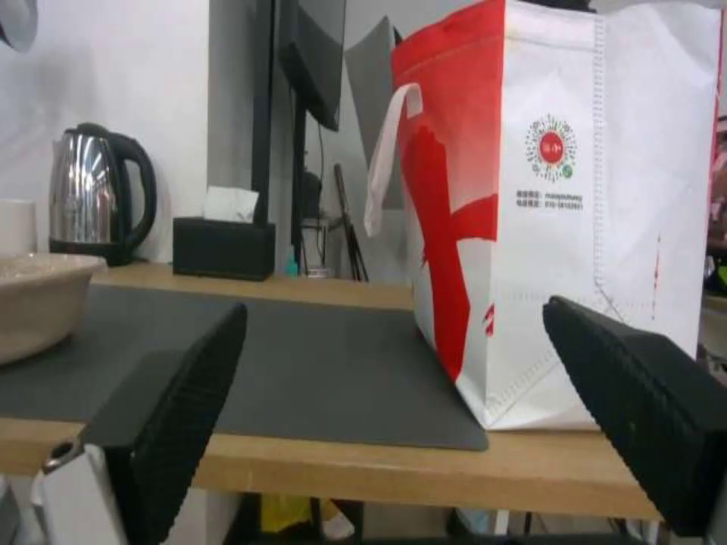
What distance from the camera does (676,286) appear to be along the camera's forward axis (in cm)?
30.9

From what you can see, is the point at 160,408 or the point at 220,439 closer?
the point at 160,408

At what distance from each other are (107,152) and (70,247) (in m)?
0.169

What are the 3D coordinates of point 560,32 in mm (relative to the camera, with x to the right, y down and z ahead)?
(165, -155, 307)

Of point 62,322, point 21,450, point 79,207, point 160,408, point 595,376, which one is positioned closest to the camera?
point 160,408

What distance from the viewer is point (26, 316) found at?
326 mm

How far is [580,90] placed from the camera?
1.006 ft

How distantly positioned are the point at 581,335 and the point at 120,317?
57.5cm

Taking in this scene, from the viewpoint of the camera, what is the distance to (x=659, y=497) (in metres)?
0.079

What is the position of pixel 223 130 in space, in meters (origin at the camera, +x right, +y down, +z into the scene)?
(-0.379, -0.288, 0.968)

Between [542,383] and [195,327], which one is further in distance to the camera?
[195,327]

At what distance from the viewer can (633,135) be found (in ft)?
1.001

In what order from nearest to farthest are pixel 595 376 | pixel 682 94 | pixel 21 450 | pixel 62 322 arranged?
pixel 595 376, pixel 21 450, pixel 682 94, pixel 62 322

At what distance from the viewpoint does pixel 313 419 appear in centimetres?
30.9

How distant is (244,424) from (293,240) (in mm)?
1034

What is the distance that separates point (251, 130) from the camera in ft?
3.743

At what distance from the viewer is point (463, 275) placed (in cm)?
33.1

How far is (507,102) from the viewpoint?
30.4 cm

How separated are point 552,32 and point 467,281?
17.3cm

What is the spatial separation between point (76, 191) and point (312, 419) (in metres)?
0.747

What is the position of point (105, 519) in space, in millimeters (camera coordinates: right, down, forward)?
(-45, 32, 63)

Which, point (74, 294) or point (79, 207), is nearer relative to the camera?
point (74, 294)
